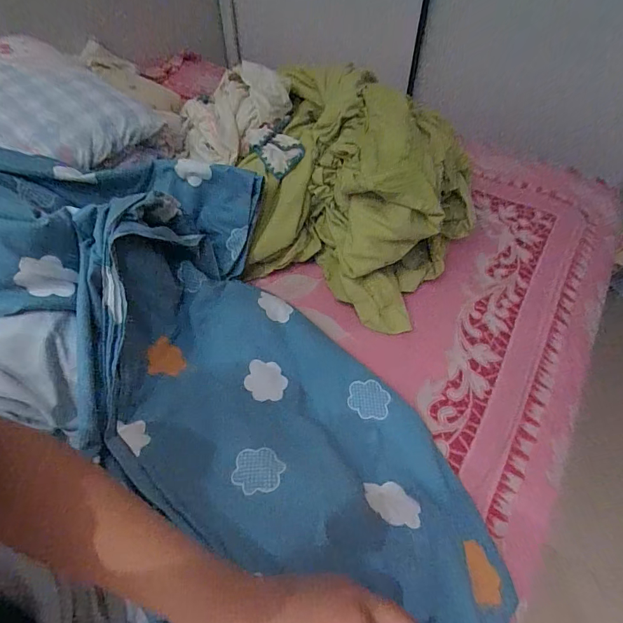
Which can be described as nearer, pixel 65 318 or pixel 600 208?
pixel 65 318

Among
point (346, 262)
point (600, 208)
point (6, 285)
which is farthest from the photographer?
point (600, 208)

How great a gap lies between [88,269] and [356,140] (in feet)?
1.49

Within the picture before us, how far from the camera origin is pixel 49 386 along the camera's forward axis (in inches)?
18.43

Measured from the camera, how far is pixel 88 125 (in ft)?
2.14

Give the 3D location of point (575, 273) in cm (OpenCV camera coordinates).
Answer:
(51.5, -7.5, 78.5)

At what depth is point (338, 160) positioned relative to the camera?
70.3 cm

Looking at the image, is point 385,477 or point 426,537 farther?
point 385,477

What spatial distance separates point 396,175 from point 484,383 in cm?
35.1

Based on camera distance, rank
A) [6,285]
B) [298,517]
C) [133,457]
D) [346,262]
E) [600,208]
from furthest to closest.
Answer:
[600,208] > [346,262] > [6,285] > [133,457] > [298,517]

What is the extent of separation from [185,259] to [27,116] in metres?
0.34

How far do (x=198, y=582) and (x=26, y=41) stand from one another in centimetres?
94.0

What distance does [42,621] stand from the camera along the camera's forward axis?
1.068ft

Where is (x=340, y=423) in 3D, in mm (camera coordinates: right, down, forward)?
(39, 150, 540)

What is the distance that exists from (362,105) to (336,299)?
12.85 inches

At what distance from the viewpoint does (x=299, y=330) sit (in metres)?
0.66

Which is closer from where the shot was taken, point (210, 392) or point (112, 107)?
point (210, 392)

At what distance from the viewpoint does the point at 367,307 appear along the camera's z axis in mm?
697

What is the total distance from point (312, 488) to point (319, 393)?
17.9cm

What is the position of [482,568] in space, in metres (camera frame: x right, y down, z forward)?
(0.186, 0.279, 0.435)

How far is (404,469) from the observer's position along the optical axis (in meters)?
0.47

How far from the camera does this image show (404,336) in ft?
2.22

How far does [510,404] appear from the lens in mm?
611
